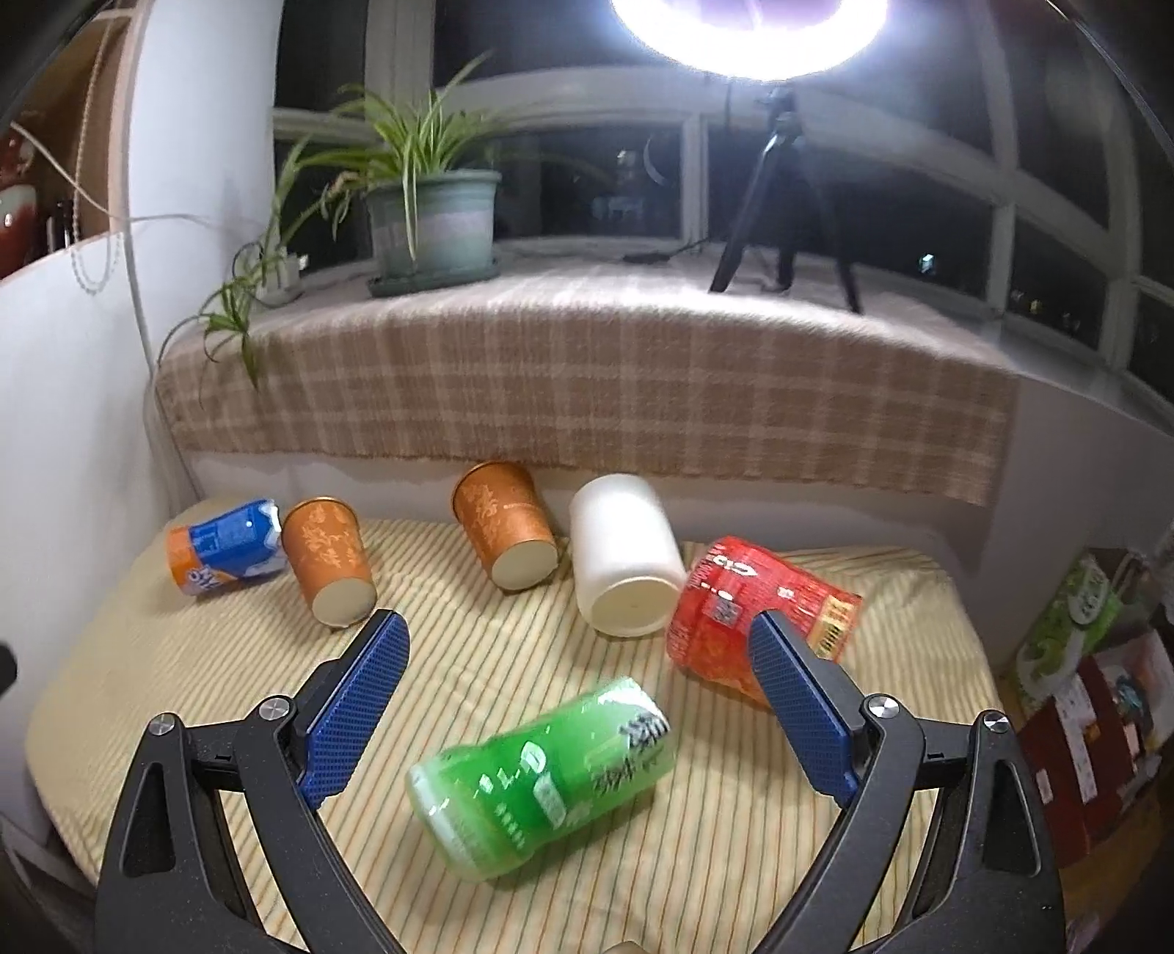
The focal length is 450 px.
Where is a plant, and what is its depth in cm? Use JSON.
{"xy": [425, 140], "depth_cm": 31.6}
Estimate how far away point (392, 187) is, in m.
0.328
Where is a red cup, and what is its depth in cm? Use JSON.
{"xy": [739, 581], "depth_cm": 22.0}
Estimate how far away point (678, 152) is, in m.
0.792
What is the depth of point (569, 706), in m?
0.195
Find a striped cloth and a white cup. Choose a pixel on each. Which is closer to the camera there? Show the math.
Striped cloth: pixel (706, 856), depth ≈ 16.2 cm
White cup: pixel (629, 571), depth ≈ 25.7 cm
Comparison: 16.2 < 25.7
Closer to the camera: striped cloth
